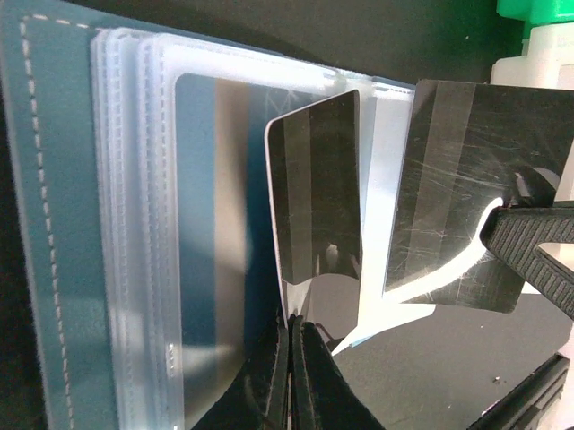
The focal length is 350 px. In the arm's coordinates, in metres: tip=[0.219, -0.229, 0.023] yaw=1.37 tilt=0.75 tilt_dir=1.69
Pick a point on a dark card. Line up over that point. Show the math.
Dark card: pixel (311, 142)
Going straight down, the gripper lands at: (259, 320)
Offset right in the picture ≈ 0.007 m
Offset up in the picture ≈ 0.052 m
Picture right, in the arm's axes = (cos(yaw), sin(yaw)) = (cos(1.37), sin(1.37)) = (0.199, 0.980)
Picture up, in the arm's axes = (-sin(yaw), cos(yaw)) = (-0.980, 0.199)
Move = offset right · picture right + offset up · picture up = 0.007 · (0.199, 0.980) + 0.052 · (-0.980, 0.199) = (-0.050, 0.017) m
New position = tip + move = (0.219, -0.229) + (-0.050, 0.017) = (0.169, -0.212) m
Length of the move = √((-0.050)² + 0.017²) = 0.053 m
Already lined up (within 0.02 m)? 0.053 ≥ 0.02, so no
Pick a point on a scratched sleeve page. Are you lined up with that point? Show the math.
Scratched sleeve page: pixel (489, 145)
Going straight down, the gripper lands at: (259, 320)
Offset right in the picture ≈ 0.077 m
Offset up in the picture ≈ 0.050 m
Picture right, in the arm's axes = (cos(yaw), sin(yaw)) = (cos(1.37), sin(1.37)) = (0.199, 0.980)
Picture up, in the arm's axes = (-sin(yaw), cos(yaw)) = (-0.980, 0.199)
Move = offset right · picture right + offset up · picture up = 0.077 · (0.199, 0.980) + 0.050 · (-0.980, 0.199) = (-0.034, 0.085) m
New position = tip + move = (0.219, -0.229) + (-0.034, 0.085) = (0.185, -0.144) m
Length of the move = √((-0.034)² + 0.085²) = 0.092 m
Lined up (within 0.02 m)? 0.092 ≥ 0.02, so no
